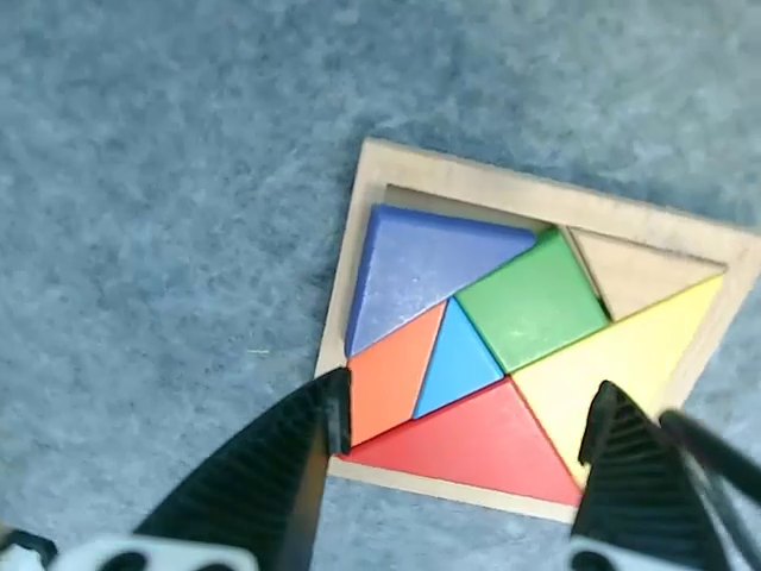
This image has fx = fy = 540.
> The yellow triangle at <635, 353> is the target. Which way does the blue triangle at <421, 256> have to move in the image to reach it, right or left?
right
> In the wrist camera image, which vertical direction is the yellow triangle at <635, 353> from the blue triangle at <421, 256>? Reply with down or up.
down
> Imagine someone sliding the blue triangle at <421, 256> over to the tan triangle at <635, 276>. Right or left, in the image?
right
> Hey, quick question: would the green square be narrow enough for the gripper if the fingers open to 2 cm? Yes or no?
No.
